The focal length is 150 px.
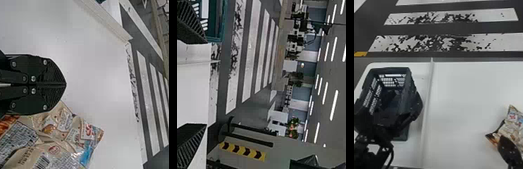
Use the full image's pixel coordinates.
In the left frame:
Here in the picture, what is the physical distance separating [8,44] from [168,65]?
6925 millimetres

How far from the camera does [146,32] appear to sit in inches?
176.44

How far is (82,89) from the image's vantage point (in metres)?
0.408

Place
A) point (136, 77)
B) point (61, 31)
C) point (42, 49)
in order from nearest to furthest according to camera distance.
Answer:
point (42, 49) < point (61, 31) < point (136, 77)

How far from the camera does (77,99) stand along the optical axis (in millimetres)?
383

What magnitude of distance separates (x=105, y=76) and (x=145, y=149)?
98.86 inches

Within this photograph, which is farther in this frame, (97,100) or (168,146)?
(168,146)

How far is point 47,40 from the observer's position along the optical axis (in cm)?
35.1

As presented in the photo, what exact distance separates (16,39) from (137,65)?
311.0 cm

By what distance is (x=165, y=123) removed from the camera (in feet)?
12.961

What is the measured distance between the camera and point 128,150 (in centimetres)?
51.4

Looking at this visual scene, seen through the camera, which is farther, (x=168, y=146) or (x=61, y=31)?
(x=168, y=146)

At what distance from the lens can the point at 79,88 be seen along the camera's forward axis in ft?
1.302

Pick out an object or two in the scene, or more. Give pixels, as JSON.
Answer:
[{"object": "bag", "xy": [55, 148]}]

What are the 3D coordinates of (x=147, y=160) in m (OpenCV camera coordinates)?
(1.075, 1.317, 2.475)

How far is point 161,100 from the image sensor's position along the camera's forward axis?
4.222 metres

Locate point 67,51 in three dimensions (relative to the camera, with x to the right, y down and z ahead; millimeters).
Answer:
(-41, -81, 392)

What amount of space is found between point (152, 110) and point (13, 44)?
11.504 feet
